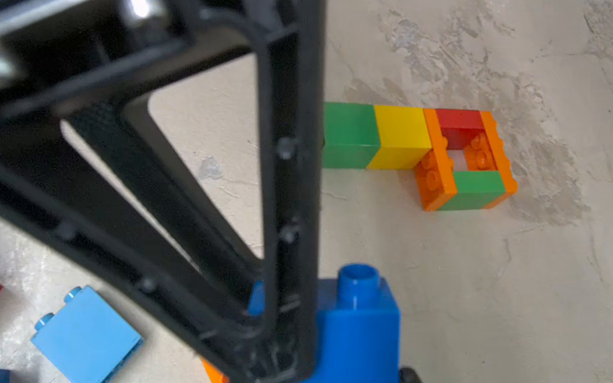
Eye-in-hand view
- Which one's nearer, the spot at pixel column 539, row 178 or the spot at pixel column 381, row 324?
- The spot at pixel column 381, row 324.
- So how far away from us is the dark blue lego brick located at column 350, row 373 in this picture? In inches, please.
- 3.5 in.
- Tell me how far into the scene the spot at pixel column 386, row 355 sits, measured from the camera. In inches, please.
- 3.5 in.
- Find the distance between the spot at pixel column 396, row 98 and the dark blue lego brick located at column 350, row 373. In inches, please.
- 10.6 in.
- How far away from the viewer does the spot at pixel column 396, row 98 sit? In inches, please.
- 12.8 in.
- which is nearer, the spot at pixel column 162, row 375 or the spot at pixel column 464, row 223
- The spot at pixel column 162, row 375.
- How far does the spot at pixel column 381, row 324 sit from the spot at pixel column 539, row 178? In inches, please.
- 11.9 in.
